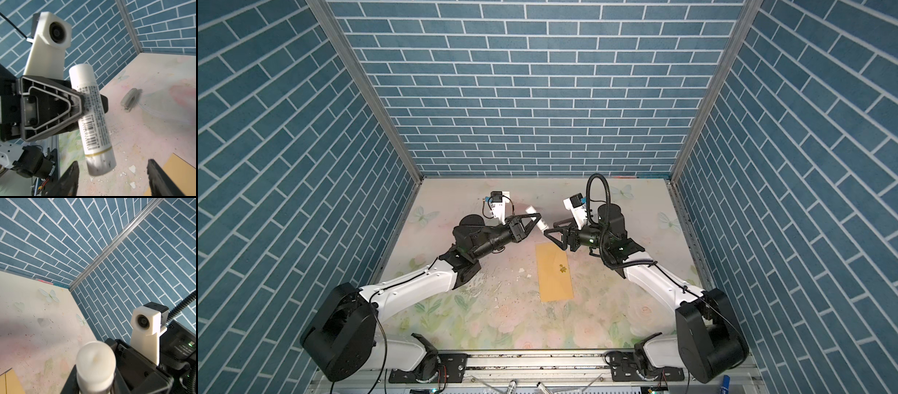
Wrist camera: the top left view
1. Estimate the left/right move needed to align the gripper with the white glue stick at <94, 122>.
left 1.3 centimetres
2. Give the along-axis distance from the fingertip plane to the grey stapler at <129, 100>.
34.3 centimetres
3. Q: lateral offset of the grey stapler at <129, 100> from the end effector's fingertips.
right 7.8 centimetres
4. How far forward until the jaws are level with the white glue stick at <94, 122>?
1.4 centimetres
